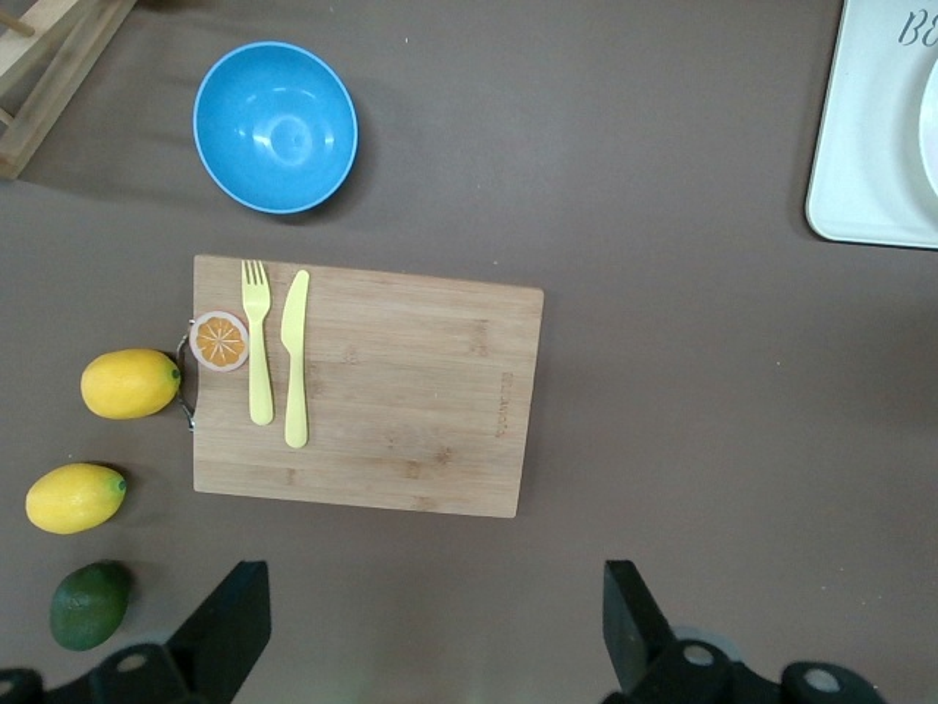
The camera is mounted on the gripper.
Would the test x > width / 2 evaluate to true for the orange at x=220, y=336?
no
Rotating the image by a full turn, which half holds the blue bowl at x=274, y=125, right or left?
left
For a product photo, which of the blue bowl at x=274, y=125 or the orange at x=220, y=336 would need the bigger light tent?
the blue bowl
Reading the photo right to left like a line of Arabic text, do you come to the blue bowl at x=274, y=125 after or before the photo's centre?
after
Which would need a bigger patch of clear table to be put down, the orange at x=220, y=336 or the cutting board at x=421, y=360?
the cutting board
